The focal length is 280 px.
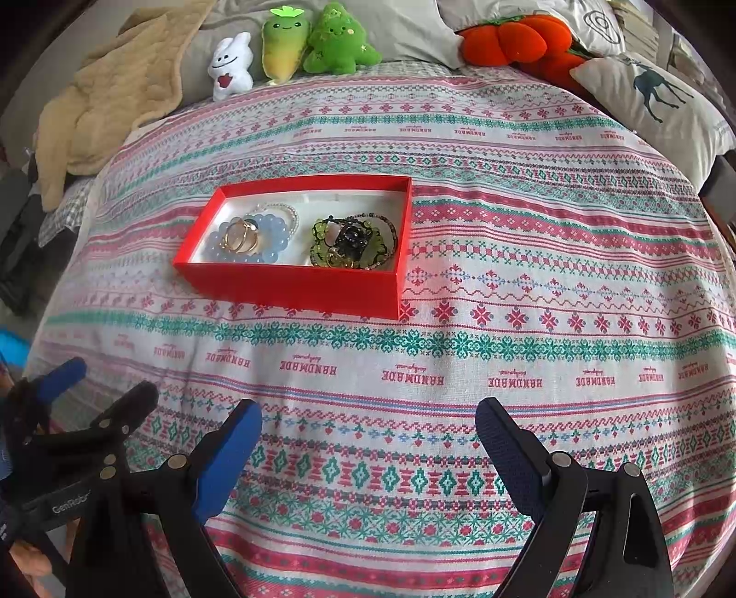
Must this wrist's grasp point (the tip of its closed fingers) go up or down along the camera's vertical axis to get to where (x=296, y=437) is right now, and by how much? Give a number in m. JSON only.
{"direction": "down", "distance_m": 0.039}

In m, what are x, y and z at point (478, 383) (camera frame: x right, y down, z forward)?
(0.072, 0.040, 0.175)

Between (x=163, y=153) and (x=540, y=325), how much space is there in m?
0.634

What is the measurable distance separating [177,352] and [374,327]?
175mm

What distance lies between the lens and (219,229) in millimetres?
209

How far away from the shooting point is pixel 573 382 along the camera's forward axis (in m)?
0.162

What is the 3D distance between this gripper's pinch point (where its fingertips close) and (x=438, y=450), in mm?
69

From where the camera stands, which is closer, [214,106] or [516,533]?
[516,533]

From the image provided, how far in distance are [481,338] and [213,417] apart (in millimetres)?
205

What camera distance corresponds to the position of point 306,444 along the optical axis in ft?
0.554

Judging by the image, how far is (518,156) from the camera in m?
0.270

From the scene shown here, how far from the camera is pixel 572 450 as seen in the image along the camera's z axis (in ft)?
0.472

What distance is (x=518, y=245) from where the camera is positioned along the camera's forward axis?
216mm

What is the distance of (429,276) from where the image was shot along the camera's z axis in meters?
0.214

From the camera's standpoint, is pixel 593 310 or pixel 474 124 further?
pixel 474 124

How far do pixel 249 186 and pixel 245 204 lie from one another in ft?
0.053

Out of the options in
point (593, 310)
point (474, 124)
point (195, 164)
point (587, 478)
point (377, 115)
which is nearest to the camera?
point (587, 478)

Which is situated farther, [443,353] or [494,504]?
[443,353]

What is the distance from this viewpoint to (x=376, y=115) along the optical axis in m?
0.312

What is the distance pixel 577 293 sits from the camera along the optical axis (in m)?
0.193

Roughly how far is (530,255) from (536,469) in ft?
0.661

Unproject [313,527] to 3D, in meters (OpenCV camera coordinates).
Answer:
(-0.033, 0.121, 0.135)

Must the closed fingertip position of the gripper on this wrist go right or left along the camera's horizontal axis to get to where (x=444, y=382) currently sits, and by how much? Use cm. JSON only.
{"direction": "right", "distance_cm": 4.8}

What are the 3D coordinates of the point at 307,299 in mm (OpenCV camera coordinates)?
(-44, -17, 198)

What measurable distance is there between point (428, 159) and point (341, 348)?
0.239m

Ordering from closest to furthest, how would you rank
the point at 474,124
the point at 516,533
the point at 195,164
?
the point at 516,533 < the point at 474,124 < the point at 195,164

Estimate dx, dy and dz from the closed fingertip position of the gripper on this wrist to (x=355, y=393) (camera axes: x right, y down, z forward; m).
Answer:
(-0.010, 0.010, 0.053)
